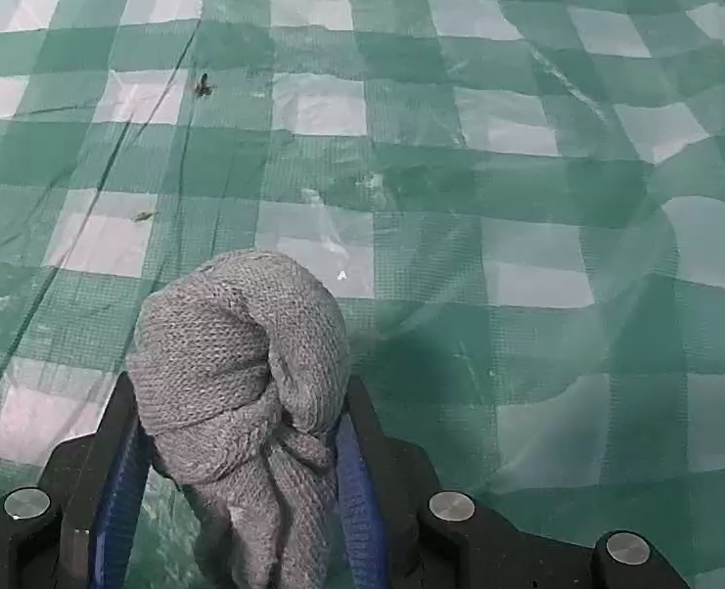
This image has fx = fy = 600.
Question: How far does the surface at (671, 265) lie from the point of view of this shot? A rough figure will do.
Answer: 7 inches.

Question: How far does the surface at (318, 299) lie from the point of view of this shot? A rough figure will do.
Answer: 4 inches.

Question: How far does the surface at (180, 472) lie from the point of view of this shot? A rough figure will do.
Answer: 4 inches.

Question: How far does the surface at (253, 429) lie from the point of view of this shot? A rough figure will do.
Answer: 4 inches.

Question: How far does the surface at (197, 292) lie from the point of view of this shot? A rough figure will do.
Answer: 4 inches.

